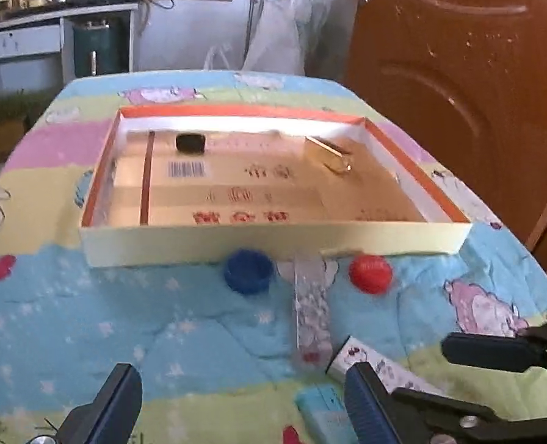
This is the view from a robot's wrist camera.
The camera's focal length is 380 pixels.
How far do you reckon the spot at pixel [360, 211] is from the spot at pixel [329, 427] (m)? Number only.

0.204

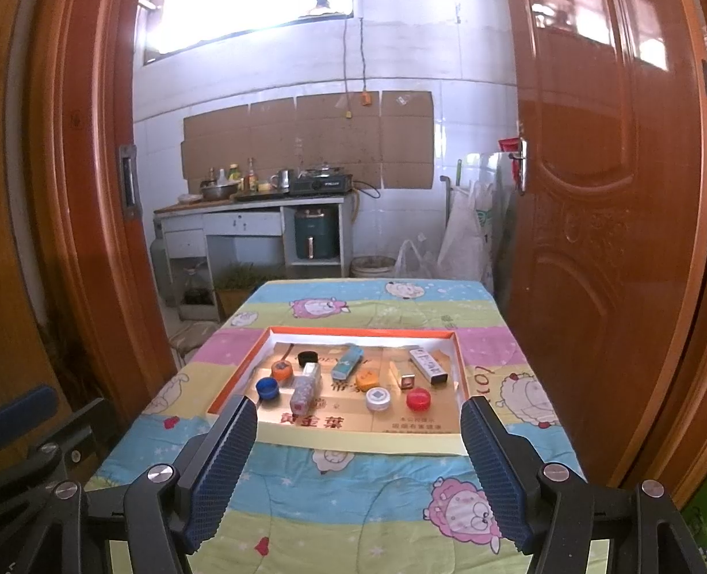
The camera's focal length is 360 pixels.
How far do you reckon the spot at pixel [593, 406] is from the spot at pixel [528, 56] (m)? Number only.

1.027

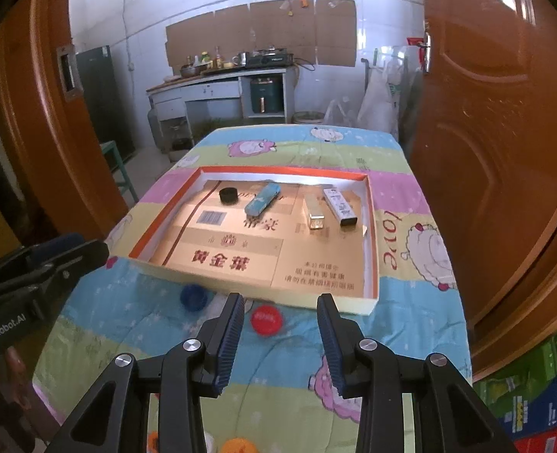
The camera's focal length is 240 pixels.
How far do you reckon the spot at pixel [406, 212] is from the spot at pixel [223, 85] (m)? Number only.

1.657

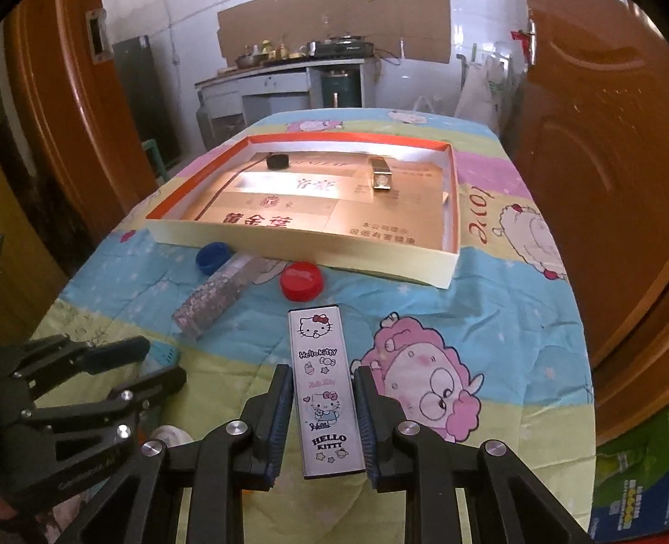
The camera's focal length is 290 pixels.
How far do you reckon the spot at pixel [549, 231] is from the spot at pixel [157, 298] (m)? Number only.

0.391

